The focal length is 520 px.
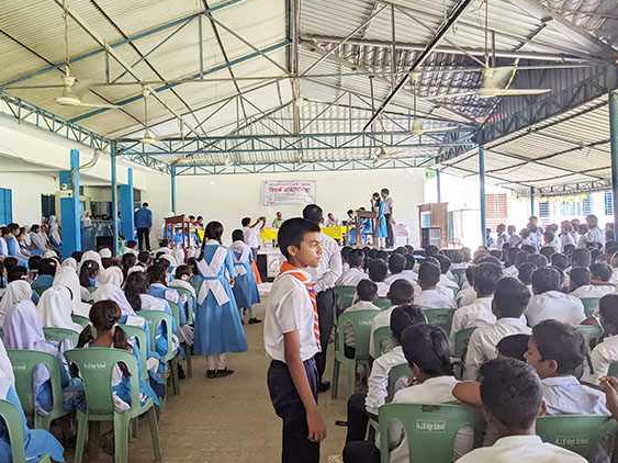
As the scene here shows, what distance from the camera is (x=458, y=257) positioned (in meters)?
7.75

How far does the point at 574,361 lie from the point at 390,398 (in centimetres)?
90

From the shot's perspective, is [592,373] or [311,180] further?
[311,180]

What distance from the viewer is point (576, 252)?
5.61m

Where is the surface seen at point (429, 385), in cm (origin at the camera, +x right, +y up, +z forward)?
(48, -61, 206)

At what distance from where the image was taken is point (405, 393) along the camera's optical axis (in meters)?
2.09

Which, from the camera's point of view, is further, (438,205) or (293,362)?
(438,205)

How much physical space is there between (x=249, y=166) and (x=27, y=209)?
867cm

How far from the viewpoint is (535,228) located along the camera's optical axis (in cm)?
1064

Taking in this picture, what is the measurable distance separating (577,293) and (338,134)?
33.2 ft

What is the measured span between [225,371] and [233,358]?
63 centimetres

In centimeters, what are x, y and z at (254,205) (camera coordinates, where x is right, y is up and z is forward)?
(-221, 104, 2092)

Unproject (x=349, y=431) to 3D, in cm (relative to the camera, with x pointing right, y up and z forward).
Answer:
(22, -107, 281)

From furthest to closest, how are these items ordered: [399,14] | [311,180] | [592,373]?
[311,180] > [399,14] > [592,373]

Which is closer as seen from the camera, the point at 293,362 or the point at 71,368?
the point at 293,362

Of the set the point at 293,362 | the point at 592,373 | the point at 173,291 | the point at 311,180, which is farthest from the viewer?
the point at 311,180

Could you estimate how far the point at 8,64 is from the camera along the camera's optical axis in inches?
329

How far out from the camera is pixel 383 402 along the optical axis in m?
2.56

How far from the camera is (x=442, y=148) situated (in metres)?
19.8

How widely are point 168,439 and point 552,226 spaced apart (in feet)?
28.7

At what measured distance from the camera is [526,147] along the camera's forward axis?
50.2ft

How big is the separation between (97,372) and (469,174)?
22100 mm

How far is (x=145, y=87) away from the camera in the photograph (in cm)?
798
